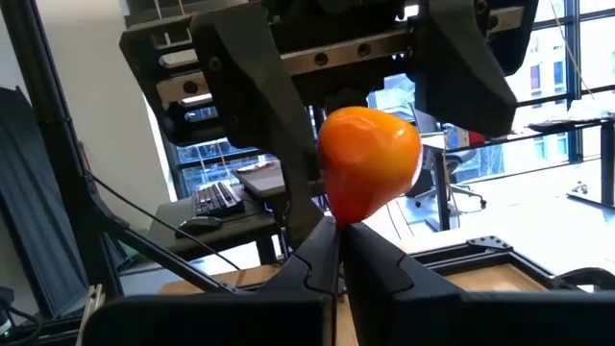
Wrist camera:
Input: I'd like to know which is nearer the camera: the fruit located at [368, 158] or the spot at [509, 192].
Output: The fruit located at [368, 158]
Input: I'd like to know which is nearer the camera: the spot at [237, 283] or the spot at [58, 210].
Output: The spot at [237, 283]
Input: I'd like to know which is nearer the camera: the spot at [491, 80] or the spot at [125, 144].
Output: The spot at [491, 80]
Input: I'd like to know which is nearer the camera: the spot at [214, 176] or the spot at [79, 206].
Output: The spot at [79, 206]
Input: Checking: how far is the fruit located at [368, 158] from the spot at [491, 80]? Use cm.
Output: 5 centimeters
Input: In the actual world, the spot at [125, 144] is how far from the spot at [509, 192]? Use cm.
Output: 410 centimeters
